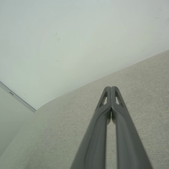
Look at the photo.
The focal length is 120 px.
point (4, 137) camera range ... 111.8 centimetres
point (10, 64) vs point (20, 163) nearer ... point (20, 163)
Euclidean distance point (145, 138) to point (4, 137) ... 126.4 centimetres
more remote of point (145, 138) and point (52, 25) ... point (52, 25)
